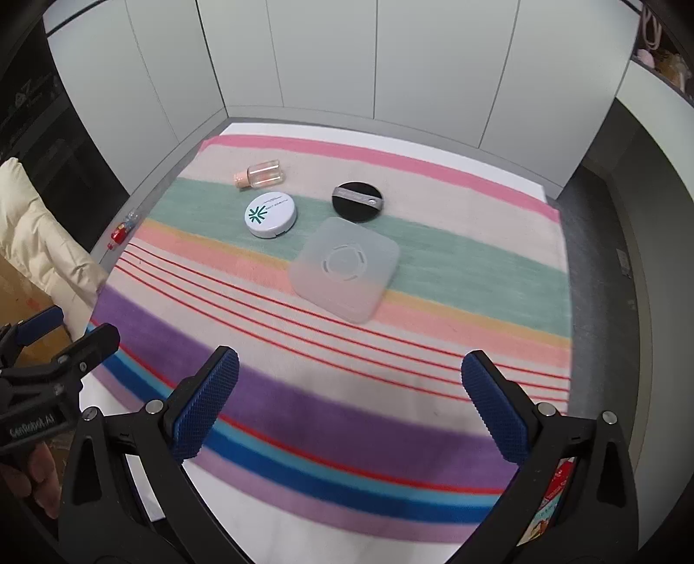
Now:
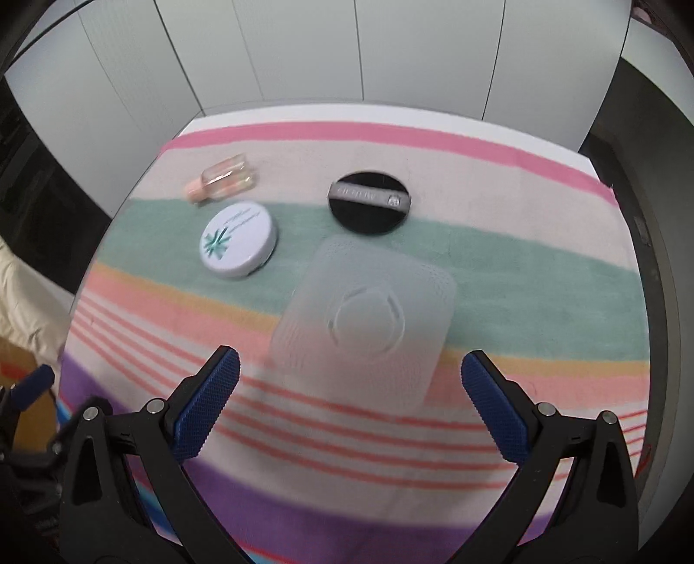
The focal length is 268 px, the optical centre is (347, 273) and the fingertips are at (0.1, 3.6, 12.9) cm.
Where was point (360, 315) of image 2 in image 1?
[341, 259]
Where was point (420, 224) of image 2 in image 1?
[387, 218]
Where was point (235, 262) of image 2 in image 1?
[268, 227]
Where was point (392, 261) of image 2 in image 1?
[363, 233]
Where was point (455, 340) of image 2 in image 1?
[397, 286]
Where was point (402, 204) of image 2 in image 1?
[377, 204]
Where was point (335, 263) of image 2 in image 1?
[331, 231]
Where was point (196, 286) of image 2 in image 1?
[237, 240]
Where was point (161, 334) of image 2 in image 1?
[205, 270]
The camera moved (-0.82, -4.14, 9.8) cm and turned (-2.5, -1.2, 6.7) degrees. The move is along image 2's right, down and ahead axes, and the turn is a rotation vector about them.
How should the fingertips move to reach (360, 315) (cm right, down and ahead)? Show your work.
In image 1: (341, 259)
Lens distortion: small
Corrected for the turn = (341, 259) rotated by (2.5, 1.2, -6.7) degrees = (344, 248)
Parallax in y = 248 - 315 = -67 px
Pixels from centre = 248 - 273 = -25 px
Depth = (focal length · move down - pixels from centre · move ahead) / parallax = (268 · (-4.14) - (-25) · 9.8) / (-67) = (-1109.52 - (-245)) / (-67) = -864.52 / (-67) = 12.9 cm
Right of the camera = (x - centre x) · depth / focal length = (360 - 347) · 12.9 / 268 = 0.6 cm
Down from the camera = (y - centre y) · depth / focal length = (315 - 273) · 12.9 / 268 = 2.0 cm
From the fingertips = (right, down, depth) - fingertips = (0.6, 2.0, 12.9) - (0.1, 3.6, 12.9) = (0.5, -1.6, 0.0) cm
Between the fingers? maybe
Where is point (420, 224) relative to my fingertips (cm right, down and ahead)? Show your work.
In image 1: (387, 218)
Lens distortion: small
Corrected for the turn = (387, 218) rotated by (2.5, 1.2, -6.7) degrees = (386, 201)
Parallax in x = 386 - 420 = -34 px
Pixels from centre = 386 - 347 = 39 px
Depth = (focal length · move right - pixels from centre · move ahead) / parallax = (268 · (-0.82) - 39 · 9.8) / (-34) = (-219.76 - 382.2) / (-34) = -601.96 / (-34) = 17.7 cm
Right of the camera ≈ 5.0 cm
Down from the camera ≈ -3.4 cm
From the fingertips = (right, down, depth) - fingertips = (5.0, -3.4, 17.7) - (0.1, 3.6, 12.9) = (4.9, -7.0, 4.8) cm
Between the fingers? no
